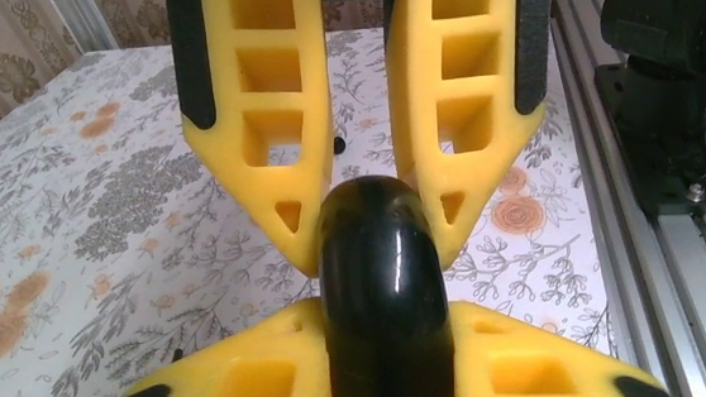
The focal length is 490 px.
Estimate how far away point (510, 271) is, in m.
0.336
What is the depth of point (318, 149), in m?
0.089
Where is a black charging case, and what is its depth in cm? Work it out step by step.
Position in the image: (386, 259)
Edge pixels: (327, 318), (447, 303)
Size in the image = √((447 − 327)² + (318 − 303)²) = 121 px
True size ≈ 1.8 cm
Depth = focal length × true size ÷ size in the image = 490 × 1.8 ÷ 121 = 7.3 cm
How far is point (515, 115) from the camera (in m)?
0.091
